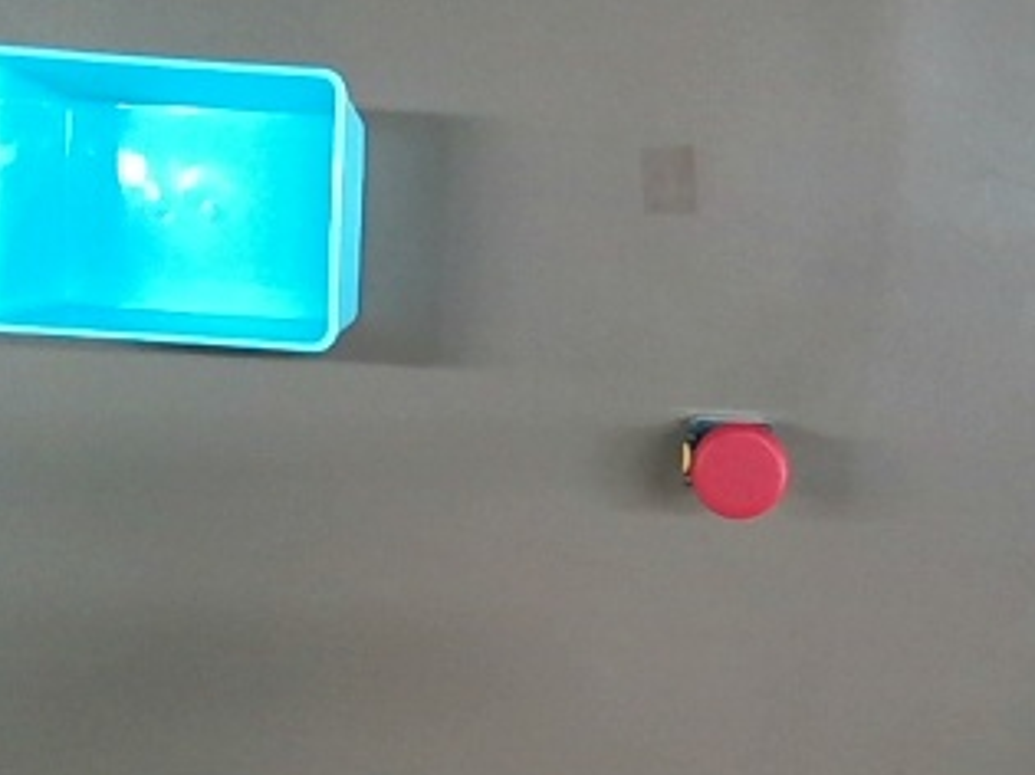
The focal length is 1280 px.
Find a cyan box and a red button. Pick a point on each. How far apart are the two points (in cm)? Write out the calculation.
Cyan box: at (152, 201), depth ≈ 56.0 cm
Red button: at (737, 467), depth ≈ 51.0 cm
Difference in the image plane ≈ 28.1 cm
Depth difference = 56.0 - 51.0 = 5.0 cm
Total distance = √(difference in the image plane² + depth difference²) = √(28.1² + 5.0²) = 28.5 cm
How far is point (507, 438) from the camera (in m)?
0.578
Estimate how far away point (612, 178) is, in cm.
56.5
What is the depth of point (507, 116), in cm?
56.0
